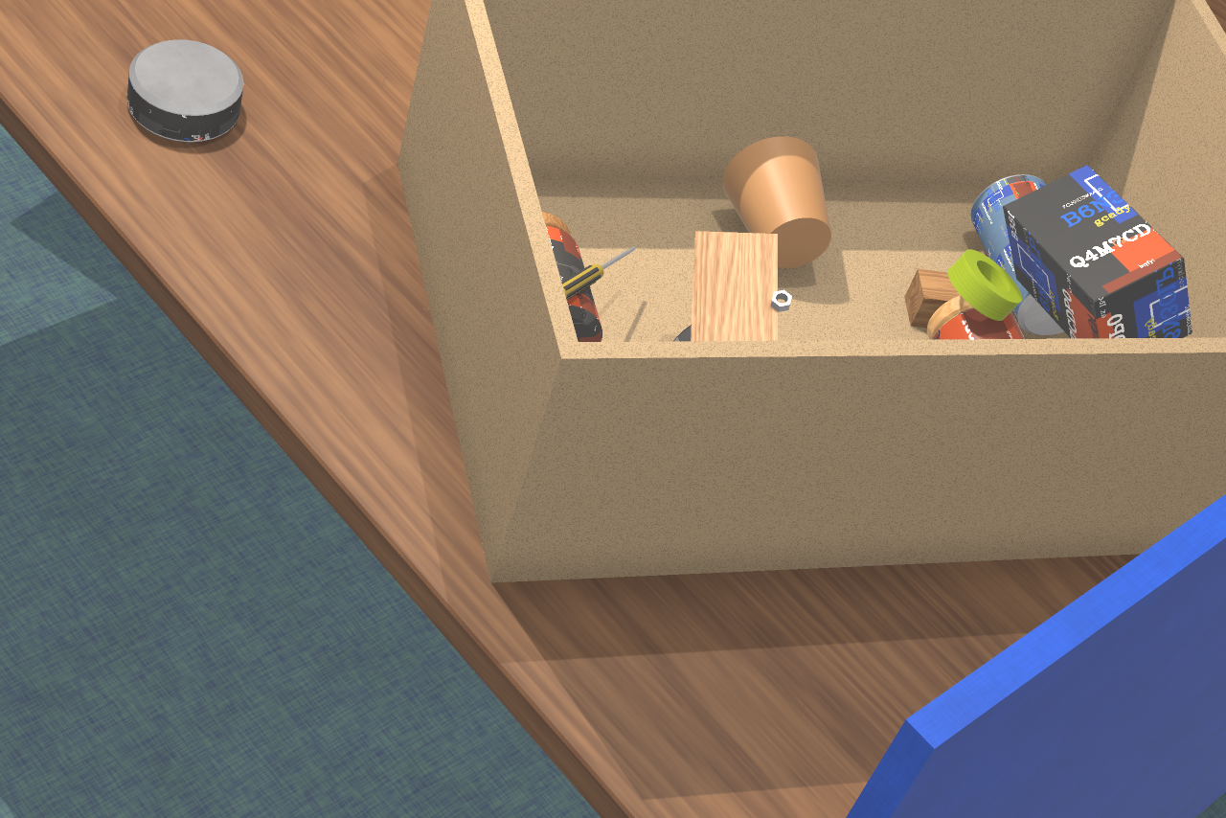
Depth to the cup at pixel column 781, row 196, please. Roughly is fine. 1.6 meters
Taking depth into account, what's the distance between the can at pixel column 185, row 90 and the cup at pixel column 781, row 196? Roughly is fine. 0.5 meters
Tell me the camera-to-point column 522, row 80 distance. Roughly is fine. 1.6 meters
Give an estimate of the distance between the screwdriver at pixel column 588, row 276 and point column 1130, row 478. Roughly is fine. 0.4 meters
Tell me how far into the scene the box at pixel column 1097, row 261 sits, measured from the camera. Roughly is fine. 1.5 meters
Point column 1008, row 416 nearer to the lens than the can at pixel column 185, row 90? yes
